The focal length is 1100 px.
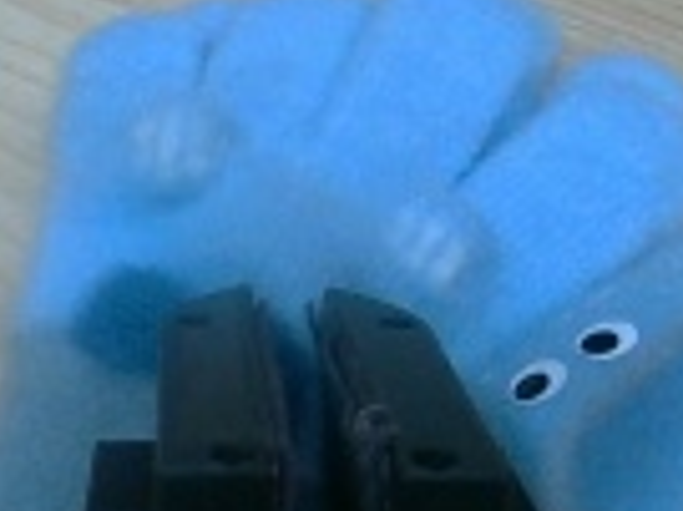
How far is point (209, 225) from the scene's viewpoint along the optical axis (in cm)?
10.9

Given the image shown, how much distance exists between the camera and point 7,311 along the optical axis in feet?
0.444

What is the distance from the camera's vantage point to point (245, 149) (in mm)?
116

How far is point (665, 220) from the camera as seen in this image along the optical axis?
0.111 metres

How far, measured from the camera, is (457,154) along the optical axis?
11.6 cm

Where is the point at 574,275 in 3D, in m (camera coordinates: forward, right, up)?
(0.106, 0.021, -0.002)

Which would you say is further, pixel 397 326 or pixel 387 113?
pixel 387 113

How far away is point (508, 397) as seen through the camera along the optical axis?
100 mm

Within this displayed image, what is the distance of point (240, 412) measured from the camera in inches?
3.18

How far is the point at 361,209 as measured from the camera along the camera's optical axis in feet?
0.357

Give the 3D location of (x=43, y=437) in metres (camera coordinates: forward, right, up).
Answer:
(0.104, -0.029, -0.018)

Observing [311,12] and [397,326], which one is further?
[311,12]

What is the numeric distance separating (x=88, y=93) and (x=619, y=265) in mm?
60

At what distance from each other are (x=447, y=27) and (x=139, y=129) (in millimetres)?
37

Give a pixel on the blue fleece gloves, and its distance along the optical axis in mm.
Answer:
(371, 240), 107 mm

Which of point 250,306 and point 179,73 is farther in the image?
point 179,73

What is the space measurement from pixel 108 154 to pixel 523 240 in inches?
1.69
